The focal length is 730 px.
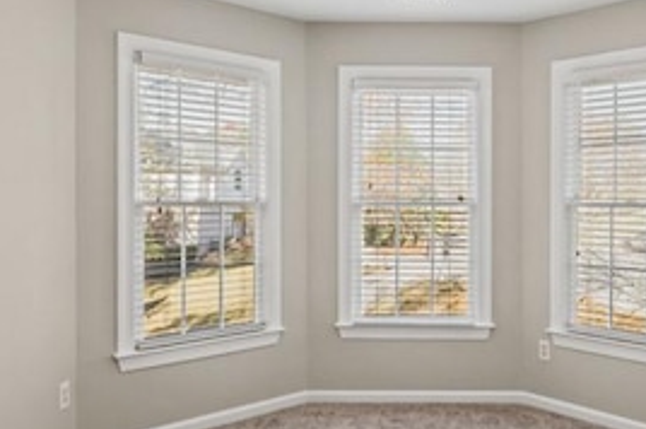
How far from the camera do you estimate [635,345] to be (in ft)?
13.0

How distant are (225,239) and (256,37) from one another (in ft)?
4.08

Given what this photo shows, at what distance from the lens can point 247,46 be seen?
14.8 feet

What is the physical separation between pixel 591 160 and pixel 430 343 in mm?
1561

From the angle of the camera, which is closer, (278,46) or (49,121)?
(49,121)

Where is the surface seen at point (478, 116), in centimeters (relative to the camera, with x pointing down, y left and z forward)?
(-63, -102, 463)

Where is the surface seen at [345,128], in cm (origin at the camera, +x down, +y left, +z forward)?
(-55, -17, 474)

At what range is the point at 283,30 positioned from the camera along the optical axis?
15.3 ft

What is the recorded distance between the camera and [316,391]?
484 cm

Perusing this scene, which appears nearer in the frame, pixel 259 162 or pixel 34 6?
pixel 34 6

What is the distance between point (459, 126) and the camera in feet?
15.3

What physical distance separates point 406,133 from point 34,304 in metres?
2.36

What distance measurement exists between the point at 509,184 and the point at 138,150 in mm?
2243

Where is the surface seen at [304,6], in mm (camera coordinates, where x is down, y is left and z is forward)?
(-1229, 84, 4374)

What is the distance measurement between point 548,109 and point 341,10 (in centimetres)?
141

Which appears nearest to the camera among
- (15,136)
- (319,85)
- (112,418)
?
(15,136)

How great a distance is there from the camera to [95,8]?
13.0 feet

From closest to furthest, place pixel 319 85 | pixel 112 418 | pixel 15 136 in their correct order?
pixel 15 136
pixel 112 418
pixel 319 85

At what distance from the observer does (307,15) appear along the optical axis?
15.1 ft

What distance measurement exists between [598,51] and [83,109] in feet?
9.44

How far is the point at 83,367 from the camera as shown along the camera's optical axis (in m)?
3.95

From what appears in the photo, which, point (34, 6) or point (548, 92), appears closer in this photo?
point (34, 6)

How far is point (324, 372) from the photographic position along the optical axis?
484cm
